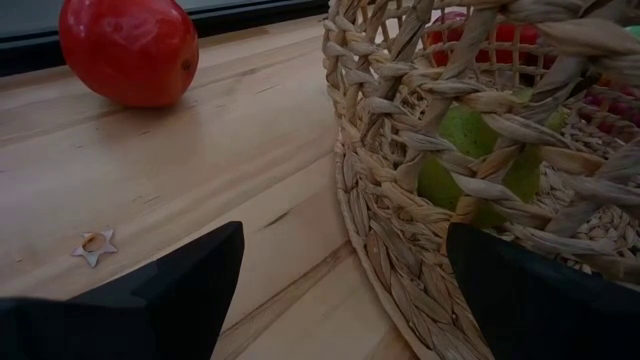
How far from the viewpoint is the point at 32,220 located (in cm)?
17.9

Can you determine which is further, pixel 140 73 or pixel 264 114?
pixel 264 114

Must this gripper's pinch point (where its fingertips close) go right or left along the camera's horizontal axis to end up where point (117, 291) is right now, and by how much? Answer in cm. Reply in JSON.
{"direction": "left", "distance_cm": 4.8}

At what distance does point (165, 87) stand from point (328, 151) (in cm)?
12.9

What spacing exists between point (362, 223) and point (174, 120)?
164 mm

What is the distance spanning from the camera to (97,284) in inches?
6.50

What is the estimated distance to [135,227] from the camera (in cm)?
18.9

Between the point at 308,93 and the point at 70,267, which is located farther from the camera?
the point at 308,93

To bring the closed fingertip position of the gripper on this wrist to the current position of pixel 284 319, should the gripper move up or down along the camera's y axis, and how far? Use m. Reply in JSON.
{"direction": "down", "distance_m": 0.054}

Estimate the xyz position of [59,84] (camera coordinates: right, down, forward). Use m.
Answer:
(-0.205, -0.077, 0.250)

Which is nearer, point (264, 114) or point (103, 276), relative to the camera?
point (103, 276)

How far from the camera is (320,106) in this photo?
30.3 centimetres

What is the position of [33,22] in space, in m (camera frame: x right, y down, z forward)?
(-0.230, -0.128, 0.255)

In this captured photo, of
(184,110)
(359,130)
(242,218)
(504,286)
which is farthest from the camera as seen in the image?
(184,110)

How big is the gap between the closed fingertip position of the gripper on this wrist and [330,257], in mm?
98

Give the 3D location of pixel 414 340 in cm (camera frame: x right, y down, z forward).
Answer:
(4.9, 8.5, 17.3)

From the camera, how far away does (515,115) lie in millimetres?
85

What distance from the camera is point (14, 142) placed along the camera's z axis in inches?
8.25

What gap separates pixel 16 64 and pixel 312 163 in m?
0.236

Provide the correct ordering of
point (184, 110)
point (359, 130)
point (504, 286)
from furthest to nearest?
point (184, 110) → point (359, 130) → point (504, 286)

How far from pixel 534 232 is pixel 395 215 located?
0.205 feet

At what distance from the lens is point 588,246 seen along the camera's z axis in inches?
3.37

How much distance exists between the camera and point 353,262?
8.03 inches

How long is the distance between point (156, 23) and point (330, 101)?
15.8cm

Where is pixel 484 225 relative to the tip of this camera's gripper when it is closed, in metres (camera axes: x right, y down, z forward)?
(0.046, -0.004, 0.001)

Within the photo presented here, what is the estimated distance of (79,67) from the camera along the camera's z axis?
0.677ft

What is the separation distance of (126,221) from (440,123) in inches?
7.12
